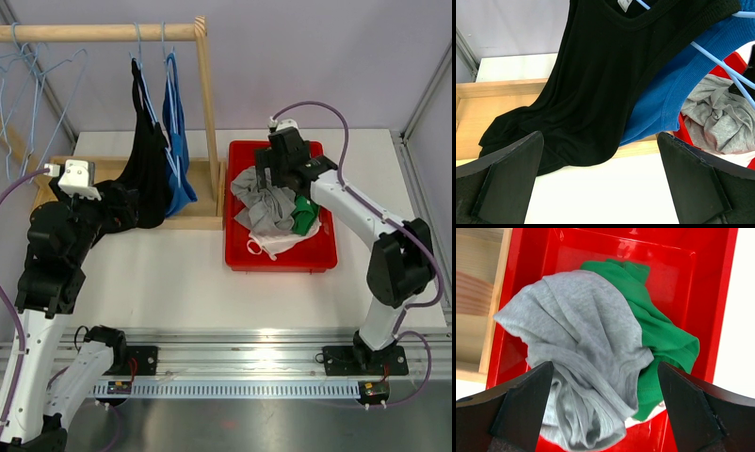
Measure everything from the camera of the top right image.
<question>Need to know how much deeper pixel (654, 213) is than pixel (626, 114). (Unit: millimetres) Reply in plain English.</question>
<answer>Around 102mm, I think.</answer>
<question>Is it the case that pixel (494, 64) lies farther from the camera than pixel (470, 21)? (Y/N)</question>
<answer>Y.</answer>
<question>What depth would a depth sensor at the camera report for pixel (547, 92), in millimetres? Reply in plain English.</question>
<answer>Approximately 499mm.</answer>
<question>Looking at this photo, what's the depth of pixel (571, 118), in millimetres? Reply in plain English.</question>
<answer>I'd say 432mm.</answer>
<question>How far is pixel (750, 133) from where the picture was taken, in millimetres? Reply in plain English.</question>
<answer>411mm or so.</answer>
